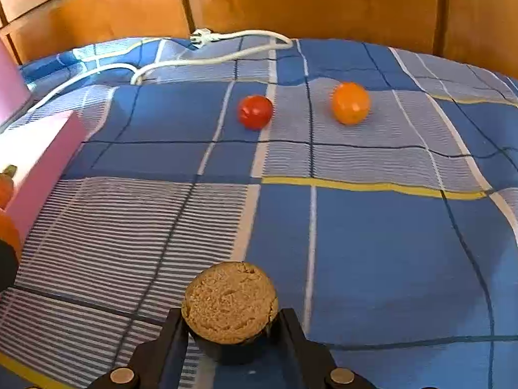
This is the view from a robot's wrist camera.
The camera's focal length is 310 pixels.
Any idea how wide the red tomato is?
Options: 28 millimeters | 14 millimeters | 6 millimeters | 3 millimeters
Answer:
28 millimeters
Tell me how far into the scene the red tomato sits, measured from the camera.
Options: 129 millimeters | 226 millimeters | 399 millimeters
Answer:
226 millimeters
i need the depth for the small orange fruit
Options: 214 millimeters | 125 millimeters | 73 millimeters
Answer:
214 millimeters
